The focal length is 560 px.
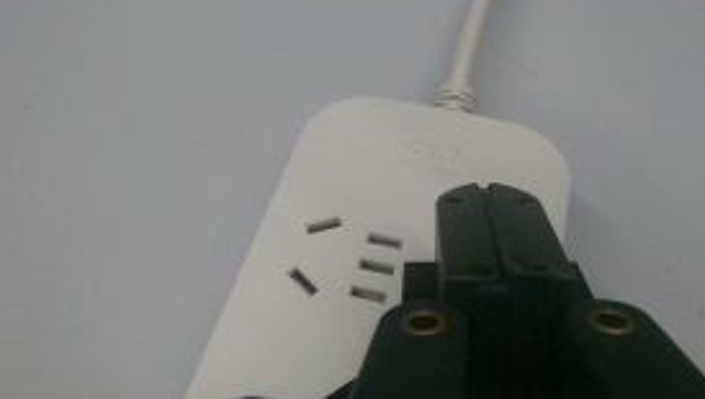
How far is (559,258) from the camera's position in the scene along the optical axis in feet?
0.242

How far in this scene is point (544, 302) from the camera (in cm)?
7.1

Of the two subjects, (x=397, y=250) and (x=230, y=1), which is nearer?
(x=397, y=250)

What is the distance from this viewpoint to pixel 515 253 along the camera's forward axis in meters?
0.076

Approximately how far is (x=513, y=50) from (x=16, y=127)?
0.534ft

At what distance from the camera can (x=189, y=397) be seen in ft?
0.363

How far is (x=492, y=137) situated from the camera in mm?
135

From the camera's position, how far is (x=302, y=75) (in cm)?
19.1

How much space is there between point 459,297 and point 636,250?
10.0 cm

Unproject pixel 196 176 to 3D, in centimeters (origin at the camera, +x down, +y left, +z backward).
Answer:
(-0.7, 4.5, -17.4)

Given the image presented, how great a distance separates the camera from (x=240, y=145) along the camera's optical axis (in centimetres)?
17.8

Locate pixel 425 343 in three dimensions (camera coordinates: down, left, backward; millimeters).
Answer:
(17, -9, -67)

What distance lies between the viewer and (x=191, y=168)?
17.5cm

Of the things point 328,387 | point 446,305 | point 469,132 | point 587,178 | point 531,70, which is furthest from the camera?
point 531,70

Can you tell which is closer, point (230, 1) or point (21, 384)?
point (21, 384)

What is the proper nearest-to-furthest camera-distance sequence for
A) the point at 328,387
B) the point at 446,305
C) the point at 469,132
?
the point at 446,305, the point at 328,387, the point at 469,132

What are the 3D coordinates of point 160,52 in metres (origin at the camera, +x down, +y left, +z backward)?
(-0.050, 0.065, -0.201)

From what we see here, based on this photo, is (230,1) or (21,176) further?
(230,1)

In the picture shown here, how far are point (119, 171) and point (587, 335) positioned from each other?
0.151m

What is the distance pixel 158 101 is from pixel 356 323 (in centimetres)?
11.3

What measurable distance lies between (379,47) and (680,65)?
10.5 centimetres

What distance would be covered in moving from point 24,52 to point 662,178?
215 millimetres

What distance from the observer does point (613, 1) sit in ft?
0.651
